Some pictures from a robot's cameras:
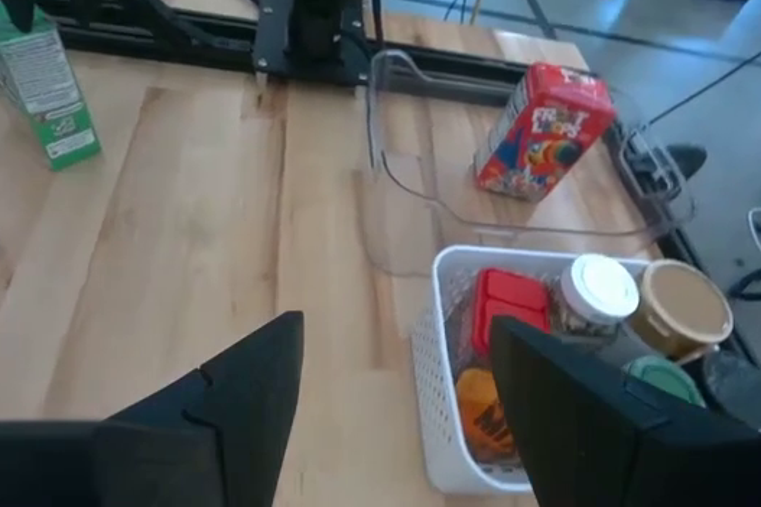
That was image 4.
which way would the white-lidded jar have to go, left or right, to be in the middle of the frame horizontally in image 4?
Left
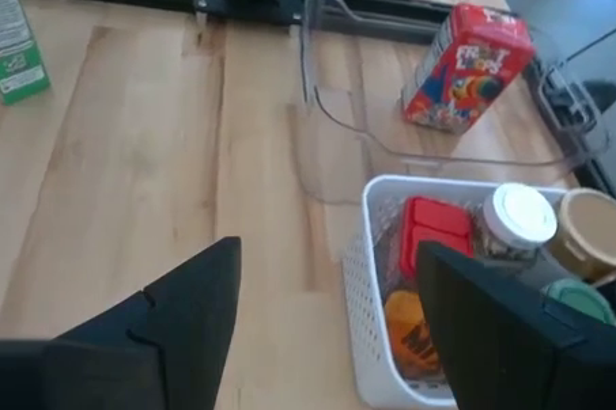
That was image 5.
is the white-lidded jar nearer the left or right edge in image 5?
Right
